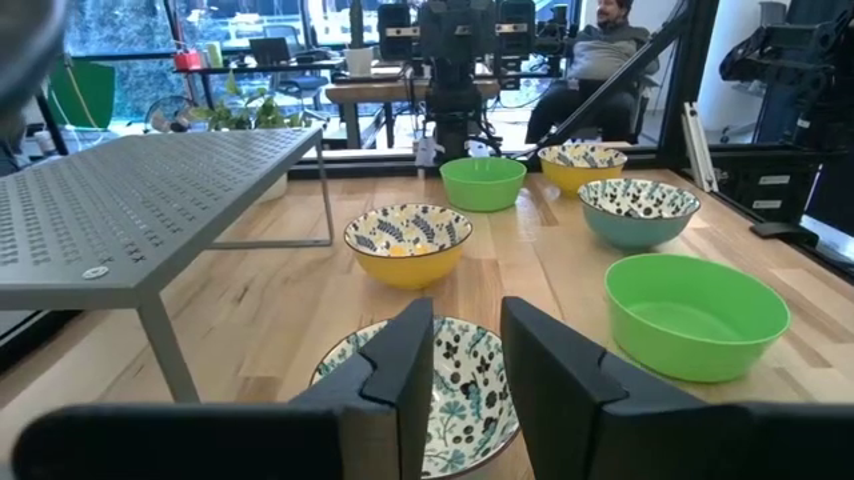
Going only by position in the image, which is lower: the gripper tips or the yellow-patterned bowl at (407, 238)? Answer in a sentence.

In the image, the gripper tips appear lower than the yellow-patterned bowl at (407, 238).

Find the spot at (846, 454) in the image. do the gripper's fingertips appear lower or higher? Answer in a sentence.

In the image, the gripper's fingertips appear higher than the spot at (846, 454).

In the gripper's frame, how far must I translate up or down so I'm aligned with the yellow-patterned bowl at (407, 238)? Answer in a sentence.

Move the gripper 97 mm down.

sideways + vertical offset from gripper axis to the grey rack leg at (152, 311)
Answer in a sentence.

Move 136 mm left and 40 mm down.

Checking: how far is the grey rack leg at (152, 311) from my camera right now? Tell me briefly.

Depth: 194 mm.

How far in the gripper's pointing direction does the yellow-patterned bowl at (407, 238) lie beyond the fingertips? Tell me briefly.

Estimated 342 mm.

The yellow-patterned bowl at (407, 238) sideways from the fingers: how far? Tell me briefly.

35 mm left or so.

